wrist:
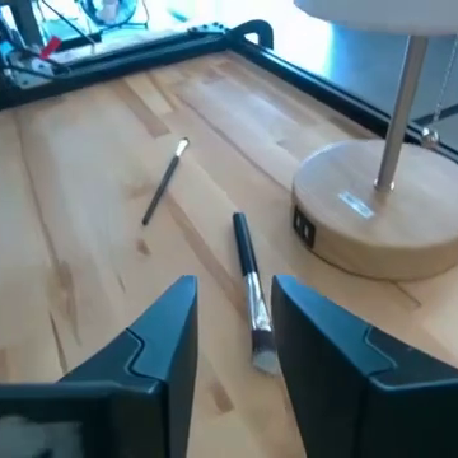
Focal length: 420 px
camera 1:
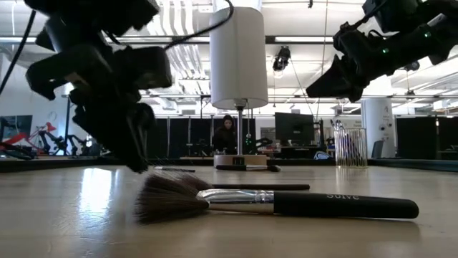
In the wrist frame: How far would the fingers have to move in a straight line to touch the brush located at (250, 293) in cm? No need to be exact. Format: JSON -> {"answer_cm": 18}
